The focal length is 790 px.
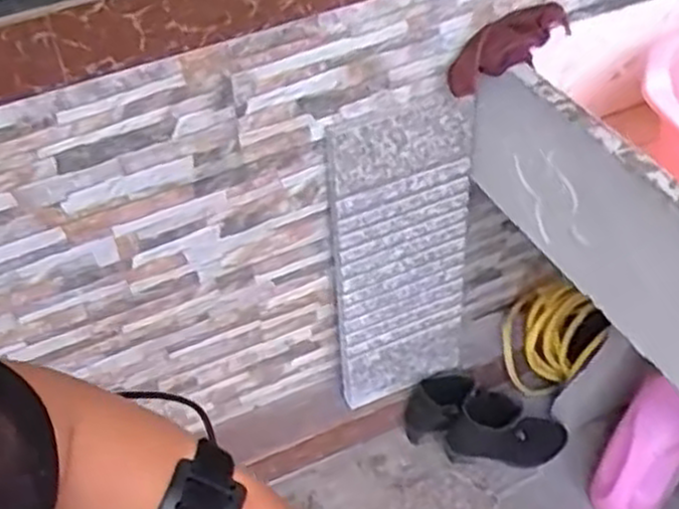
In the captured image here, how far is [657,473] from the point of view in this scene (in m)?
1.396

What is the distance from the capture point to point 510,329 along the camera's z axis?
171.3cm

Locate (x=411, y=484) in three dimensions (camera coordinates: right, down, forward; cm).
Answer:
(14.0, 44.9, 157.5)

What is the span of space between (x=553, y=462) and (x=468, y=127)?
0.731 meters

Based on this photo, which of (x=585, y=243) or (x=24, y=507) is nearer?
(x=24, y=507)

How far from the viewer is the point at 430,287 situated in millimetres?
1457

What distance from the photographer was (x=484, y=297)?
5.612 feet

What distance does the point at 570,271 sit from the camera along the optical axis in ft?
3.769

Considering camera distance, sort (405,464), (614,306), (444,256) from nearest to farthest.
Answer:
1. (614,306)
2. (444,256)
3. (405,464)

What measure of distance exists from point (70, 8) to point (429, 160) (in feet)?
2.010

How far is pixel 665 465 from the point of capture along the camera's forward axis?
1397 millimetres

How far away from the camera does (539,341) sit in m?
1.669

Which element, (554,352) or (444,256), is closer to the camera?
(444,256)

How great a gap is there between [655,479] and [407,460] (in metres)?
0.437

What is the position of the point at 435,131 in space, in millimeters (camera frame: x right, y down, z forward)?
(144, -188, 1226)

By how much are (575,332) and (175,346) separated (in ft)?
2.645

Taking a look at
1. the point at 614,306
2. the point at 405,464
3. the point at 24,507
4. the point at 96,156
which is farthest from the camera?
the point at 405,464

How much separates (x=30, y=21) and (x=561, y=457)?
1.272 metres

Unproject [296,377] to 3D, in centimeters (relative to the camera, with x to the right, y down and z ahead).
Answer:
(-8.5, 23.9, 154.4)

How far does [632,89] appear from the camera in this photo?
134.7cm

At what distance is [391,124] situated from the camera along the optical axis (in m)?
1.186

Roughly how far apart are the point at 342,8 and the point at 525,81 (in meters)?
0.271

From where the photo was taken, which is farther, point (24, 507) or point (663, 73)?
point (663, 73)
